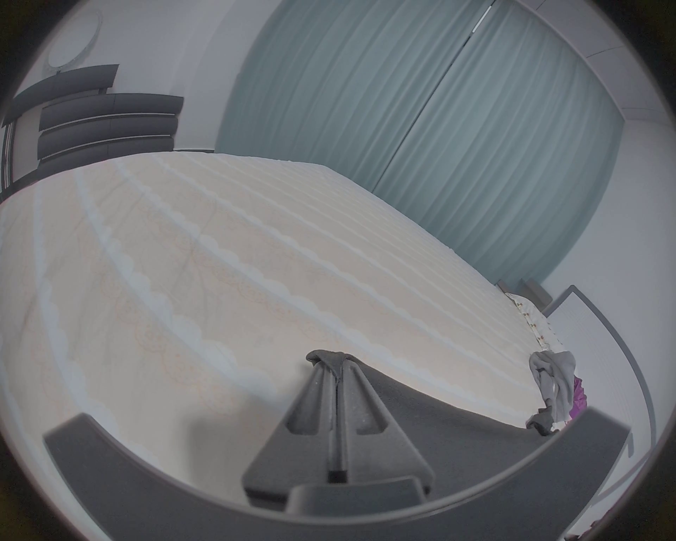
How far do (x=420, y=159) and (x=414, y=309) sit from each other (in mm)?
1240

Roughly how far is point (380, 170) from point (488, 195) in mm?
802

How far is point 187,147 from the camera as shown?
123.2cm

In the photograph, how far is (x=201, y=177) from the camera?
9.75 inches

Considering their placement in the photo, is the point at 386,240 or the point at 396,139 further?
the point at 396,139

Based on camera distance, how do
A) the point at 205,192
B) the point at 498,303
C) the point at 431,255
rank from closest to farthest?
the point at 205,192
the point at 431,255
the point at 498,303

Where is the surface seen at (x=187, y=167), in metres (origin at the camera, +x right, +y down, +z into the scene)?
(-0.277, -0.191, 0.251)

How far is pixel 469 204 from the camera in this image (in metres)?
1.085

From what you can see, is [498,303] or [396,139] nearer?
[498,303]

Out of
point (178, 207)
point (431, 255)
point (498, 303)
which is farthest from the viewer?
point (498, 303)

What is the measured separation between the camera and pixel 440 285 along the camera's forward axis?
15.03 inches

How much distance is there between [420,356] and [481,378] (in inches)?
5.26

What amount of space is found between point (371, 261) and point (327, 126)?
1359mm

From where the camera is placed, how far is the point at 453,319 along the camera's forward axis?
0.290 metres

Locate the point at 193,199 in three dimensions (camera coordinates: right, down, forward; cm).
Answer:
(-19.1, -9.4, 19.5)

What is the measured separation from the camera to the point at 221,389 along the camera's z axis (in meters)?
0.083

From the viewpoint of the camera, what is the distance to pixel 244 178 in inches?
12.61

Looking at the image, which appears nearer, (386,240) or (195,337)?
(195,337)

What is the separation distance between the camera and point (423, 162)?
1.067 m

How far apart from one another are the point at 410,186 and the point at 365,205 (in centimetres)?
76.0

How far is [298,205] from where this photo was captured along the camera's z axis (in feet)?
1.087

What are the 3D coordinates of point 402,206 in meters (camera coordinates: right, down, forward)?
(0.474, -0.461, 1.246)

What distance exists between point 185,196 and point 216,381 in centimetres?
23.6
